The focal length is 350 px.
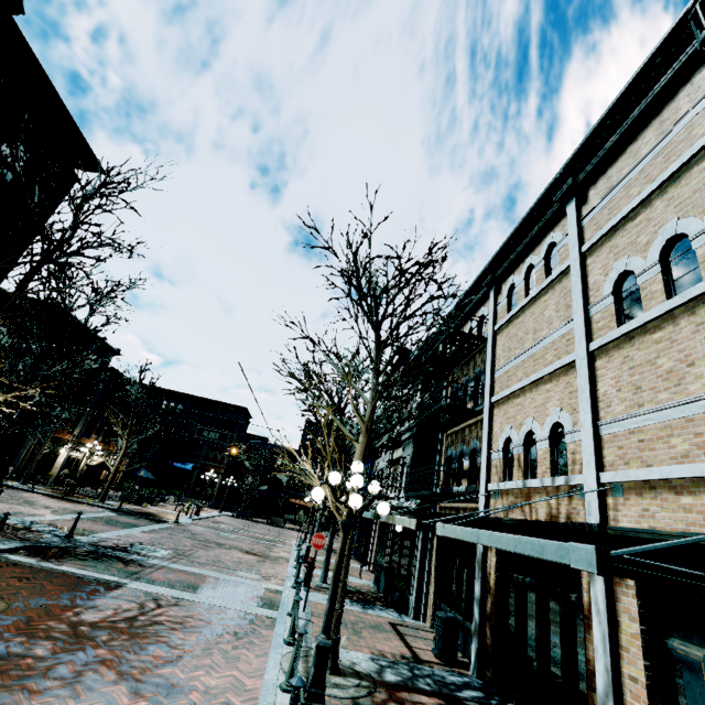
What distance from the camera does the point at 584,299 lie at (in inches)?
295

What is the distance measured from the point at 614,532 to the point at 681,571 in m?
3.70

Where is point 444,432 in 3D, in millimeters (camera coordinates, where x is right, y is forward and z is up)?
(3669, 14062, -3186)

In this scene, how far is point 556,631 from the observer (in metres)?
6.60

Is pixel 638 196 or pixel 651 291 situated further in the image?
pixel 638 196

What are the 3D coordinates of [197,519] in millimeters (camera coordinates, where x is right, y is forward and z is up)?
(-12067, 27484, -13012)

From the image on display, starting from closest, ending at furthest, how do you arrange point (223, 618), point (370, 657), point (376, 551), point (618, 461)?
1. point (618, 461)
2. point (370, 657)
3. point (223, 618)
4. point (376, 551)

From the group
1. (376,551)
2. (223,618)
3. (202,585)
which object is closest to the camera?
(223,618)

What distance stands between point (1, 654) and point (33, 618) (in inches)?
59.8

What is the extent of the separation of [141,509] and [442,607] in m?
23.1

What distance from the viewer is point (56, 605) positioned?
23.9 feet

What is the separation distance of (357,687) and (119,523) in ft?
56.7

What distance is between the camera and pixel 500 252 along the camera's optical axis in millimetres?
12164

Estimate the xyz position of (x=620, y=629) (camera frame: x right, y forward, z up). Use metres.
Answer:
(3.89, 5.11, -4.02)

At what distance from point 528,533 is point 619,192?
7459mm

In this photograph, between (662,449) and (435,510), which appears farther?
(435,510)

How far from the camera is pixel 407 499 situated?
1634cm

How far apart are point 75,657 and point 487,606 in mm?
8266

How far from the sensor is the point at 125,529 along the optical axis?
17.1 m

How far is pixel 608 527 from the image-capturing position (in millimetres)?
5469

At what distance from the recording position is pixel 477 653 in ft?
26.8

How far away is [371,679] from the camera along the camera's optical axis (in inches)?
266

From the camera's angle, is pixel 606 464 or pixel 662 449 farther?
pixel 606 464
